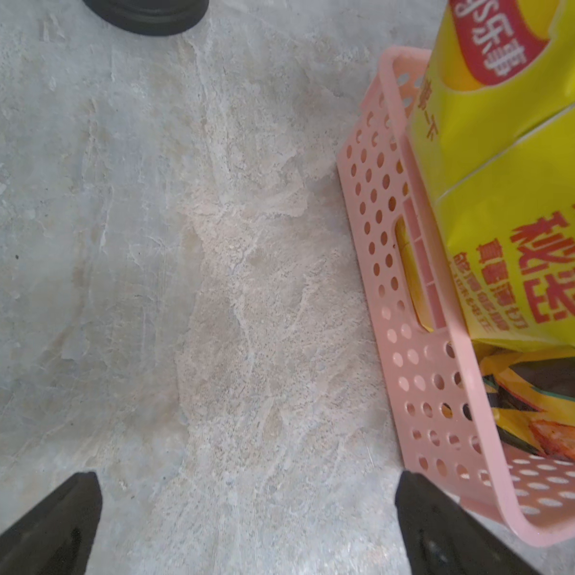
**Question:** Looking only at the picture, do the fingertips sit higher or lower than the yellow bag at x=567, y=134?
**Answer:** lower

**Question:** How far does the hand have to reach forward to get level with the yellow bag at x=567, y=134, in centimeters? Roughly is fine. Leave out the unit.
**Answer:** 6

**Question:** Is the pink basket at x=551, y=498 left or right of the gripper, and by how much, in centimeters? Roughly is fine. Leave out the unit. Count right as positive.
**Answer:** 15

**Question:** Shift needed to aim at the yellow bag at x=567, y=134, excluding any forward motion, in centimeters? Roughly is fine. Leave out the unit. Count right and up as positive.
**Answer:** [11, 9]

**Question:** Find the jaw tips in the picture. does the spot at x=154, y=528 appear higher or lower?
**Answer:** lower

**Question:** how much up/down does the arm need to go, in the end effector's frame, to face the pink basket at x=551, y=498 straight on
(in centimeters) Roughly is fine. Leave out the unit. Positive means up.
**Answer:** -7

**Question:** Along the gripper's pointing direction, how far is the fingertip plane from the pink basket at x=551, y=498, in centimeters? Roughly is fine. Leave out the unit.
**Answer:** 4

